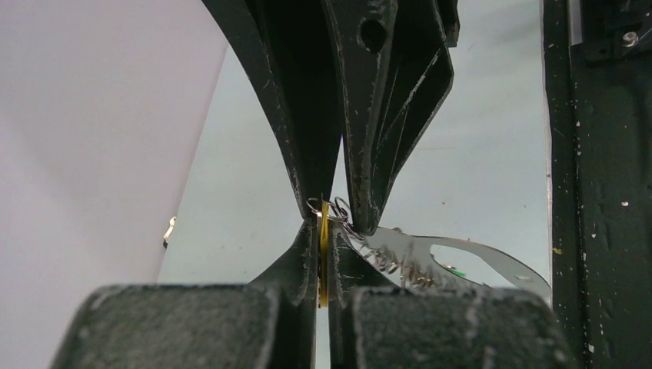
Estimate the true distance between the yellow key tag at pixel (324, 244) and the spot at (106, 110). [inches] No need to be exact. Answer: 28 inches.
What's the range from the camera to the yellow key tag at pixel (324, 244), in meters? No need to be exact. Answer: 0.11 meters.
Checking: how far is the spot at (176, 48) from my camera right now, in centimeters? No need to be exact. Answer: 78 centimeters.
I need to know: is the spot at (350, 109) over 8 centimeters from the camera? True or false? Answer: True.
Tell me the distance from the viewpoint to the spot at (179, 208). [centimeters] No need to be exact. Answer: 74 centimeters.
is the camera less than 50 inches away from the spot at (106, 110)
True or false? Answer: True.
